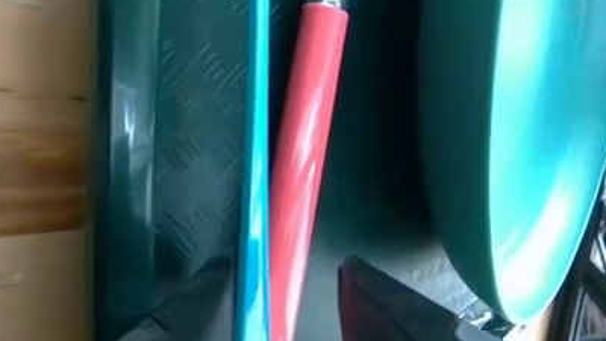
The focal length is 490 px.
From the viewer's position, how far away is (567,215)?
0.273 m

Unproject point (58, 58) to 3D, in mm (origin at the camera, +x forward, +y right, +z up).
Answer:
(77, -40, 18)

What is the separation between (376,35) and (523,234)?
15.3cm

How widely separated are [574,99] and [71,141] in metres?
0.282

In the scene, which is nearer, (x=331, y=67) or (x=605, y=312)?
(x=331, y=67)

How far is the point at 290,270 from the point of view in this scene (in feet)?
0.368

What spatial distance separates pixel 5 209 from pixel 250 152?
49mm

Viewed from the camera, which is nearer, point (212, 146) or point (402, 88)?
point (212, 146)

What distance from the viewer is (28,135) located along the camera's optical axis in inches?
2.93

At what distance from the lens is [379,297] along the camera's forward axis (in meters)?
0.083

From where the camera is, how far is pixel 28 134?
0.244 ft

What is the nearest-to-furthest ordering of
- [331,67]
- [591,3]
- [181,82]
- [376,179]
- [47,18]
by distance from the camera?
[47,18] < [181,82] < [331,67] < [376,179] < [591,3]

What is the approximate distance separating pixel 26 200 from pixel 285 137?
57 mm

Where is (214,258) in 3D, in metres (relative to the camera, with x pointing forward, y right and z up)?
(0.100, -0.018, -0.018)

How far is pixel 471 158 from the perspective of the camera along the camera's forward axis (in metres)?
0.136

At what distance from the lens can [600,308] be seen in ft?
1.665

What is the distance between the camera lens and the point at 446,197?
0.496 feet

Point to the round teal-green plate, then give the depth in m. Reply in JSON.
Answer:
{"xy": [537, 115], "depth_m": 0.269}
